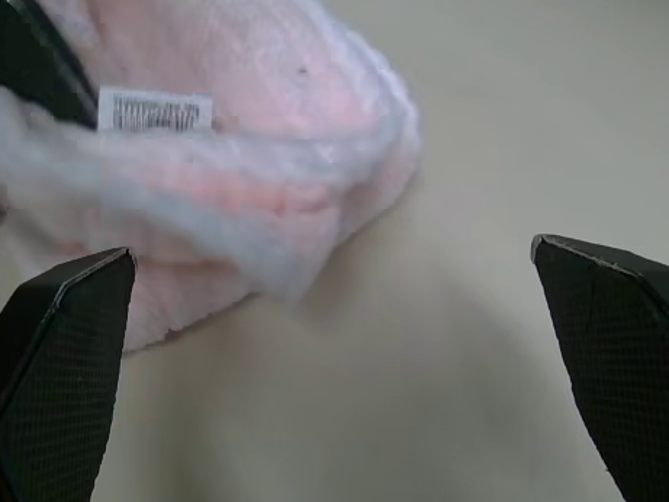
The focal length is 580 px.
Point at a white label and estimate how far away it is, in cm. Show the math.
Location: (156, 112)
Edges: (99, 109), (212, 109)
Size in the image = 212 − 99 = 113 px
Actual size ≈ 2.5 cm
Depth = focal length × actual size ÷ size in the image = 580 × 2.5 ÷ 113 = 12.8 cm
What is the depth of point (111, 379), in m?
0.088
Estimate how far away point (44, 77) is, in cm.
11.5
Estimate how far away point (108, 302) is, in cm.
8.8
